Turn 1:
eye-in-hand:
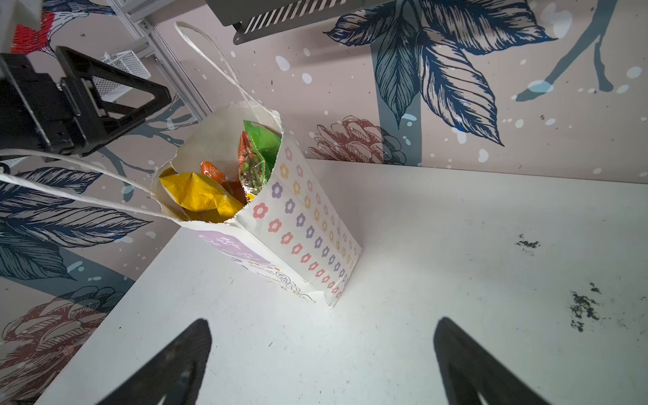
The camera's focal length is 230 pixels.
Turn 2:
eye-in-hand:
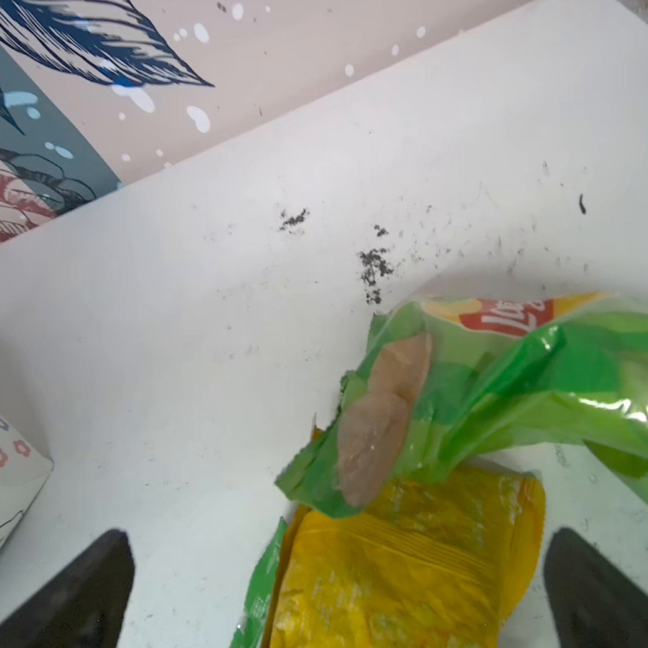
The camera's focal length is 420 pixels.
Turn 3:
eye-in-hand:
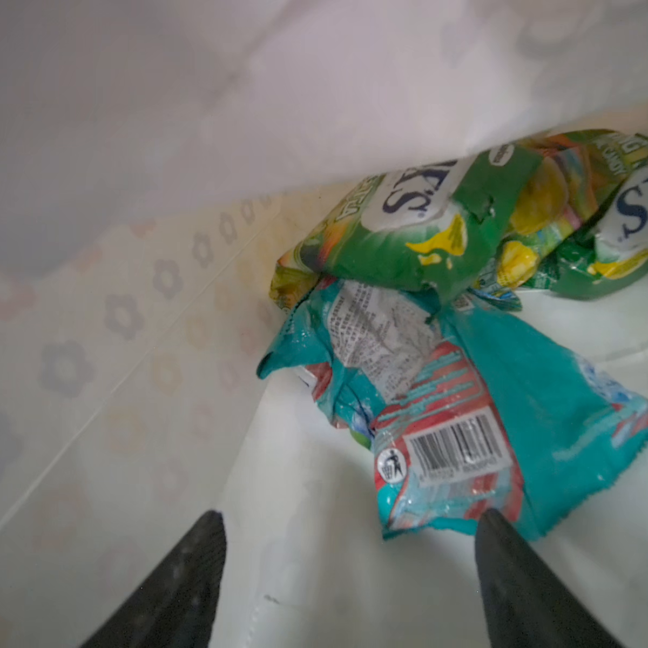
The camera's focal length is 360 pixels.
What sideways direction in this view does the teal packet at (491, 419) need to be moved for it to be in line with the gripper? Left
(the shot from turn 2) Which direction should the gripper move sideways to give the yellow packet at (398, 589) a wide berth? Left
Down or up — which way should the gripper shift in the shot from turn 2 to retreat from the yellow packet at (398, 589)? Up
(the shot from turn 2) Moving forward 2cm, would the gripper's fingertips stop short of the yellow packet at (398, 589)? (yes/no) Yes
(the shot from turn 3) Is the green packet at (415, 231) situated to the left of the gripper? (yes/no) No
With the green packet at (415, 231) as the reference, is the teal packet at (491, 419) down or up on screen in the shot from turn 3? Down
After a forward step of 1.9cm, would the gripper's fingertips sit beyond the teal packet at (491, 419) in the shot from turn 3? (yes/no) No
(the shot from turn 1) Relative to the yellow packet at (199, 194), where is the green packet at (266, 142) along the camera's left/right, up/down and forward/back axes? Right 7.7cm / up 6.6cm / forward 2.7cm
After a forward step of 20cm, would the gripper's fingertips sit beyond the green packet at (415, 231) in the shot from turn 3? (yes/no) Yes
